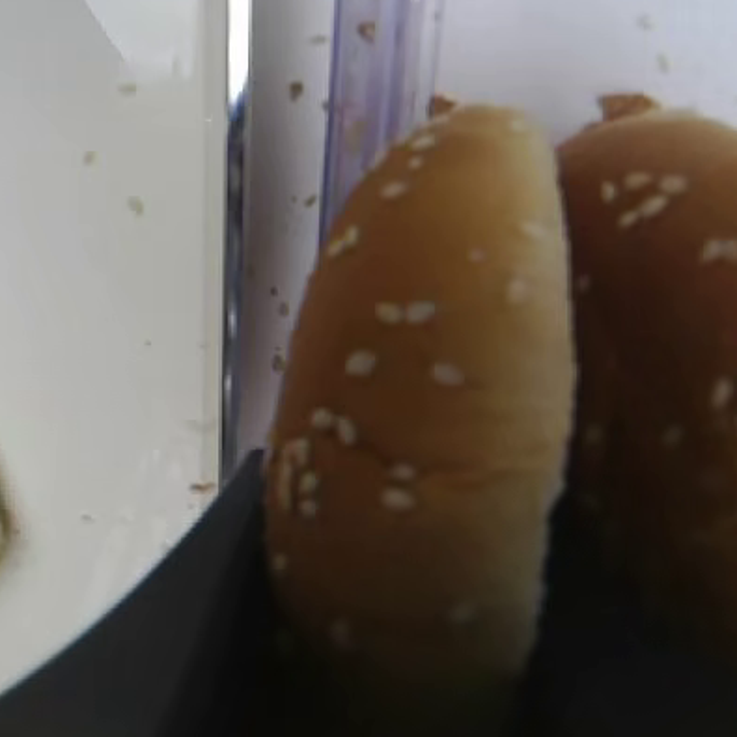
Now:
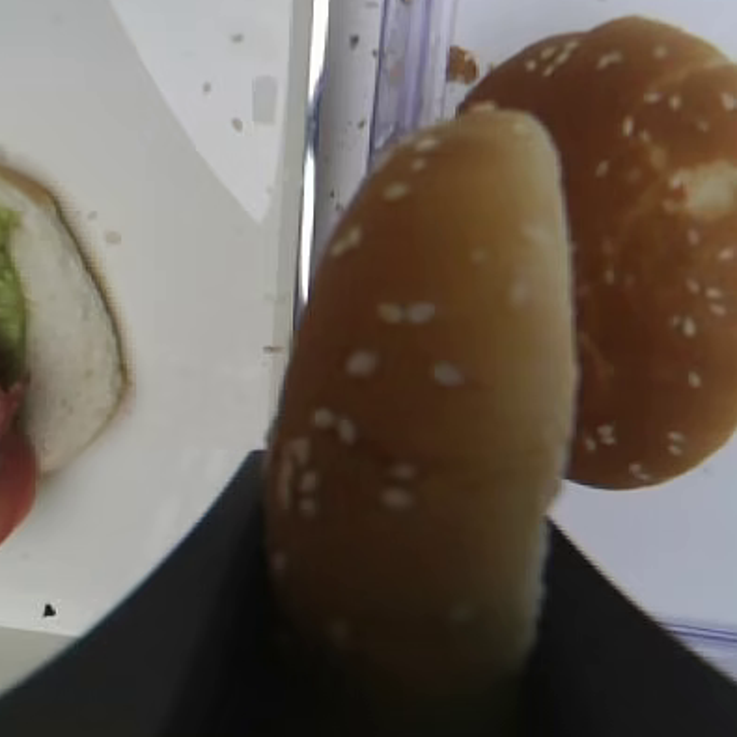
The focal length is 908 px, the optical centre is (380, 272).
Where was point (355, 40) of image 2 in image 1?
[297, 88]
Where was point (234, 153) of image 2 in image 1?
[134, 244]
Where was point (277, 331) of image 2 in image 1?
[204, 465]
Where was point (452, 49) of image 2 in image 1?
[434, 98]
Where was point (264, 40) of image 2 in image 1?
[166, 91]
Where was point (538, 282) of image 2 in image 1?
moved
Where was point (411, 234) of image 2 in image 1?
moved
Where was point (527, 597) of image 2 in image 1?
on the gripper
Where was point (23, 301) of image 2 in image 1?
out of view
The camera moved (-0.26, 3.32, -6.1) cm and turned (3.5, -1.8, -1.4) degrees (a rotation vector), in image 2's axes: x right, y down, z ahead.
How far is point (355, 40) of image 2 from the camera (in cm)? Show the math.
Match in image 1: (297, 88)
Lens distortion: small
Without the rotation = (297, 88) rotated by (-3.5, 1.8, 1.4) degrees = (330, 144)
Disparity in y = 144 - 40 = 104 px
Pixels from centre = 144 - 272 = -128 px
Depth = (focal length · move down - pixels from centre · move ahead) / disparity = (908 · 3.32 - (-128) · (-6.1)) / 104 = (3014.56 - 780.8) / 104 = 2233.76 / 104 = 21.5 cm
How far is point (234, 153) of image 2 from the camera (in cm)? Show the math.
Match in image 1: (134, 244)
Lens distortion: small
Without the rotation = (134, 244) rotated by (-3.5, 1.8, 1.4) degrees = (164, 294)
Disparity in y = 294 - 153 = 141 px
Pixels from centre = 294 - 272 = 22 px
Depth = (focal length · move down - pixels from centre · move ahead) / disparity = (908 · 3.32 - 22 · (-6.1)) / 141 = (3014.56 - (-134.2)) / 141 = 3148.76 / 141 = 22.3 cm
